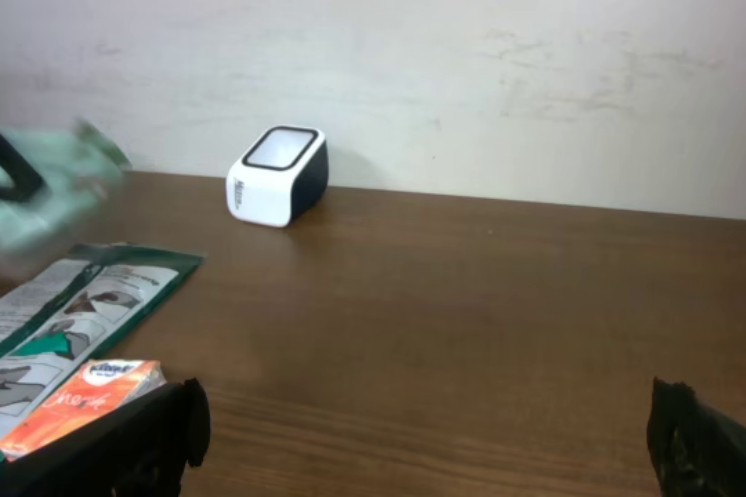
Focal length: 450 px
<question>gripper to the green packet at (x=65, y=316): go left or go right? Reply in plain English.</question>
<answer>With respect to the fingers, the green packet at (x=65, y=316) is located on the left.</answer>
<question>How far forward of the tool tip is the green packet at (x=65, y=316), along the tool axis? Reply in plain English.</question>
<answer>Along the tool axis, the green packet at (x=65, y=316) sits beyond the tool tip by 22.4 centimetres.</answer>
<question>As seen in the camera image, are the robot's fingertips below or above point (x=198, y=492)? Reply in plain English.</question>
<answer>In the camera image, the robot's fingertips are above point (x=198, y=492).</answer>
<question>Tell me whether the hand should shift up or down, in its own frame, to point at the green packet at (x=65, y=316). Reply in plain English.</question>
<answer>For pointing at the green packet at (x=65, y=316), the required vertical shift in the end effector's frame is down.</answer>
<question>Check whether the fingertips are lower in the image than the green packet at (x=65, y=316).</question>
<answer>Yes.</answer>
